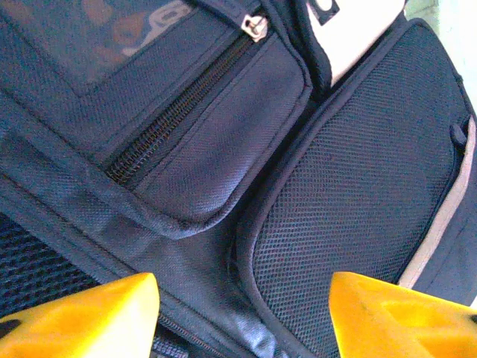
**Question:** If every pixel's x were replaced by width minus x, which side would the bag at (158, 130) land on, right or left?
[a] left [b] right
**Answer:** [b]

**Question:** When the bag at (158, 130) is dragged toward the photo's centre, which side of it leads, left or right?
[a] left [b] right
**Answer:** [b]

